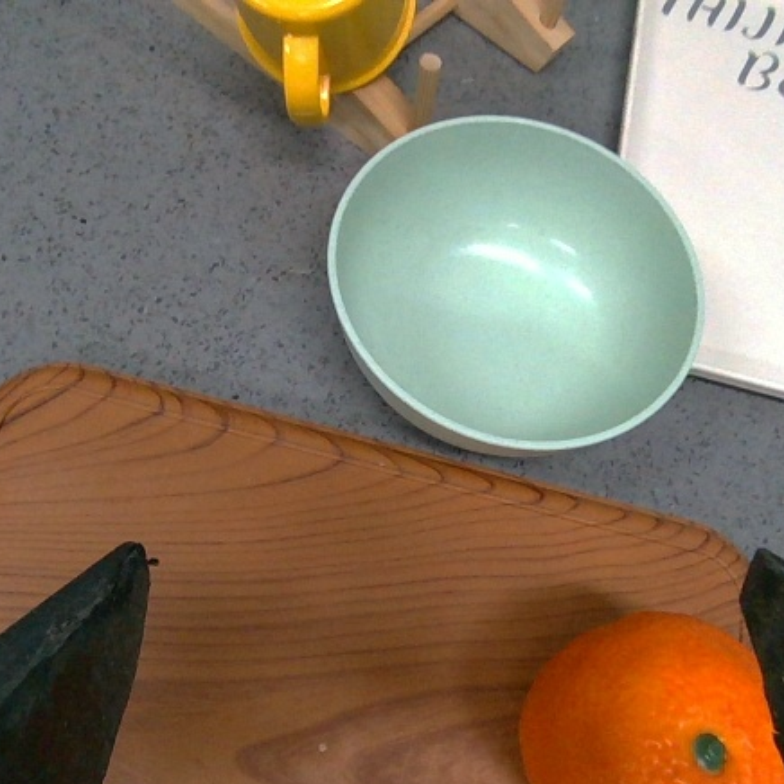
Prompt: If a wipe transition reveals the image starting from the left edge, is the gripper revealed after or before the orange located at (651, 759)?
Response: Before.

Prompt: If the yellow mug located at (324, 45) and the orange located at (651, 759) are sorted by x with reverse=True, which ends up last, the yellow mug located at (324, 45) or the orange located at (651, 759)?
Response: The yellow mug.

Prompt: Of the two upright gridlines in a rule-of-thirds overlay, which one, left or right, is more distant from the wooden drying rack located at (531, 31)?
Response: Left.

